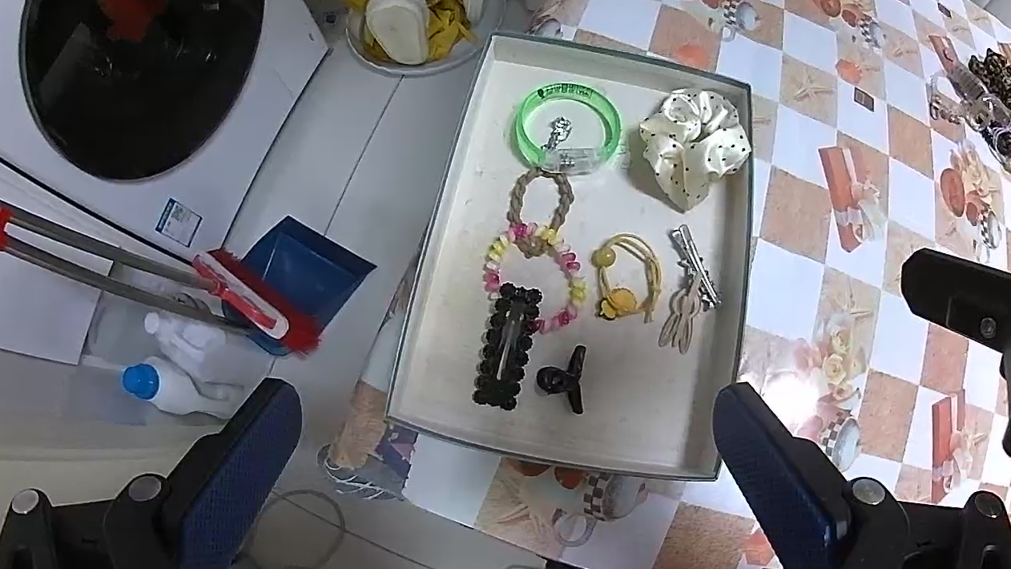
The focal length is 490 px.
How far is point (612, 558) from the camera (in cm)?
27.9
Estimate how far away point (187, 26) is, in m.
0.633
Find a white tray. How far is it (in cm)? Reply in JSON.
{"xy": [648, 397], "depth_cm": 31.0}
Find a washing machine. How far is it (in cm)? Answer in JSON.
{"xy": [154, 57], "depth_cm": 59.1}
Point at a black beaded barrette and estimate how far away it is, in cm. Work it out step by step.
Location: (509, 332)
Edges: (491, 405), (521, 288)
Size in pixels = sqrt((521 - 491)^2 + (405 - 288)^2) = 121 px
Physical size ≈ 8.0 cm
Distance = focal length * physical size / size in pixels = 490 * 8.0 / 121 = 32.4 cm
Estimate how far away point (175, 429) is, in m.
0.640
